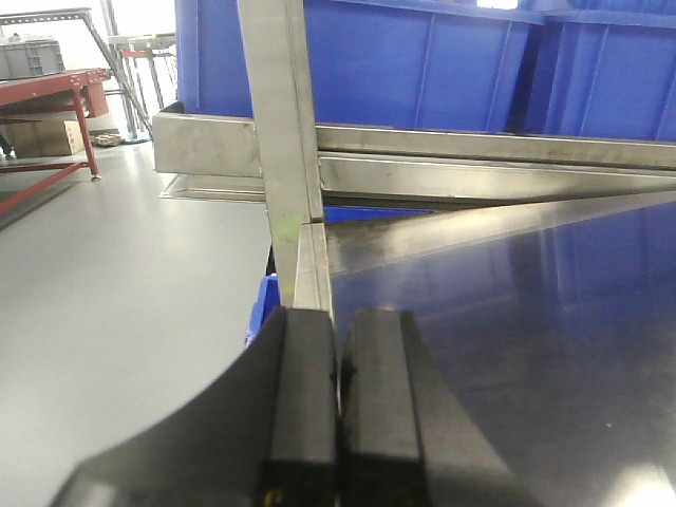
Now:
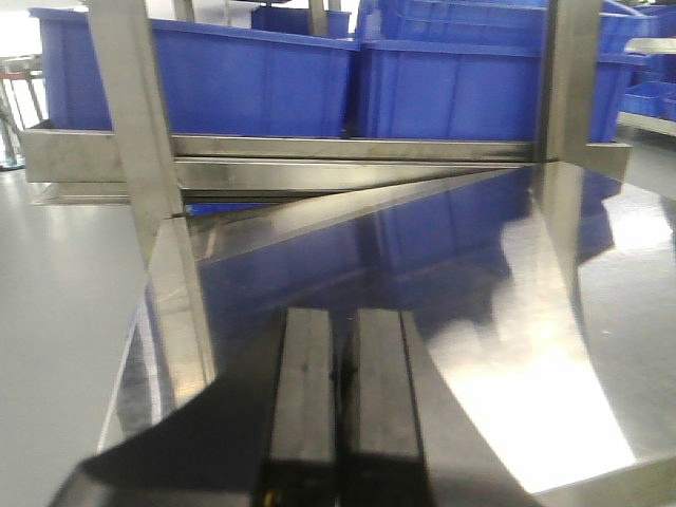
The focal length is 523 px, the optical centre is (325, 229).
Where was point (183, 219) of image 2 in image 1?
[322, 225]
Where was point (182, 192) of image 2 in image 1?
[323, 194]
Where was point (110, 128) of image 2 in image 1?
[248, 114]
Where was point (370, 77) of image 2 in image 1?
[556, 58]
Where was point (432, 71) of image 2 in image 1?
[643, 52]
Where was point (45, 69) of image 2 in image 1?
[179, 47]
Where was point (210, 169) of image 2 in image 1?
[358, 168]
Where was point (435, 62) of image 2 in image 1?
[649, 41]
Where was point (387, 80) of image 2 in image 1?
[581, 63]
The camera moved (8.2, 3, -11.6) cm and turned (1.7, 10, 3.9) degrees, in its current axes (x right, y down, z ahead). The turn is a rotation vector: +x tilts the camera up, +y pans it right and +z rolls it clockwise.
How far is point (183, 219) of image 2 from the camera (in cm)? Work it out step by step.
Same point in image 1: (322, 225)
Lens distortion: small
Corrected for the turn = (322, 225) rotated by (-1.7, -10, -3.9) degrees = (230, 244)
Disparity in x = 230 - 183 = 47 px
Pixels from centre = 230 - 325 = -95 px
Depth = (focal length × move right - pixels from centre × move ahead) / disparity = (523 × 8.2 - (-95) × (-11.6)) / 47 = (4288.6 - 1102) / 47 = 3186.6 / 47 = 67.8 cm
